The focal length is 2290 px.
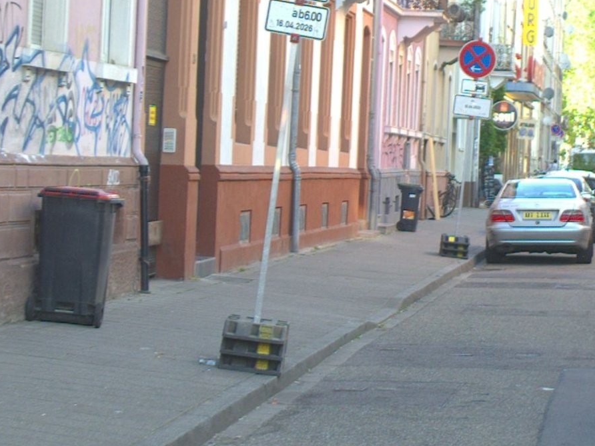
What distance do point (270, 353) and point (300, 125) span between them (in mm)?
15903

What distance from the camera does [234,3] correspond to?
25874 millimetres

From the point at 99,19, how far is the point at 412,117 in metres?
27.0

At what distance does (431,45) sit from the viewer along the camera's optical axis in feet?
161

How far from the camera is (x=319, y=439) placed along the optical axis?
40.7ft

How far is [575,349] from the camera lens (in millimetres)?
18619

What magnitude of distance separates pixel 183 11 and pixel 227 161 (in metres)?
2.54

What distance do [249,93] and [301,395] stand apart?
12243 mm

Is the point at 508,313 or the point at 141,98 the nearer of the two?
the point at 141,98

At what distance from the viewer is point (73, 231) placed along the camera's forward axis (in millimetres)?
17320

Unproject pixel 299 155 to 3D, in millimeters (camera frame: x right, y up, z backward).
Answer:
(36, 923, -31150)

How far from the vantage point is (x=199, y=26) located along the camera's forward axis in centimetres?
2405

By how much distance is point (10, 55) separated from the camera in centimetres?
1656

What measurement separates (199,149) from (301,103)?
7.20m

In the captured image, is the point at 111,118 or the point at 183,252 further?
the point at 183,252

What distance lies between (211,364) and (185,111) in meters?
9.17

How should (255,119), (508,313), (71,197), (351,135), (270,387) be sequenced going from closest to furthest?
(270,387)
(71,197)
(508,313)
(255,119)
(351,135)

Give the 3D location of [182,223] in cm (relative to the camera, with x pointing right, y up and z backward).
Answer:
(-121, 0, -2409)

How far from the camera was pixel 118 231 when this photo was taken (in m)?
17.4

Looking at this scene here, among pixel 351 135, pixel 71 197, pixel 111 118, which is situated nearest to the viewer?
pixel 71 197

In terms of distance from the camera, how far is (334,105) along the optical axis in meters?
34.4

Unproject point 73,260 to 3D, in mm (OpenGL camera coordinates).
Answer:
(-1703, -283, -17324)

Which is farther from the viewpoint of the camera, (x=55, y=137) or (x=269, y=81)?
(x=269, y=81)
